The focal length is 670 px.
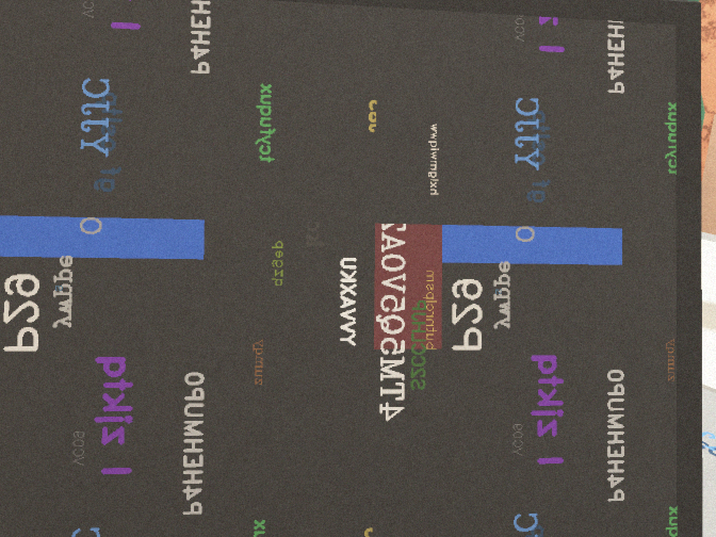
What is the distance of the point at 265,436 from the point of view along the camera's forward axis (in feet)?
0.65

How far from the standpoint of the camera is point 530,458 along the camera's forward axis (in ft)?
0.67

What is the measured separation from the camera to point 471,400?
7.96 inches

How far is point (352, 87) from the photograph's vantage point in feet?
0.66

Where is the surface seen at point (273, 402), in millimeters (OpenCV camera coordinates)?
(-25, 39, 199)

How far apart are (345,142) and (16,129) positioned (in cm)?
9.4

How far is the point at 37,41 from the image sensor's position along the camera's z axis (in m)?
0.20

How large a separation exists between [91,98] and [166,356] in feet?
0.26

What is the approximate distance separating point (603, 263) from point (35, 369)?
6.75 inches

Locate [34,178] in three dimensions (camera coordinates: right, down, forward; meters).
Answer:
(-0.092, -0.026, 0.196)

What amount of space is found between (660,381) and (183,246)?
153 mm

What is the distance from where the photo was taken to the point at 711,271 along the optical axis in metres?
0.56

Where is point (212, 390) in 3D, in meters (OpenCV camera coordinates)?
(-0.042, 0.036, 0.198)

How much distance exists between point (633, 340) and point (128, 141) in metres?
0.17

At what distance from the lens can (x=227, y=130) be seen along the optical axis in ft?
0.66

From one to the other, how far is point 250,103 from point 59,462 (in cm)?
11.7

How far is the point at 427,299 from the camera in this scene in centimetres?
20.2

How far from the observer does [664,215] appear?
207 millimetres
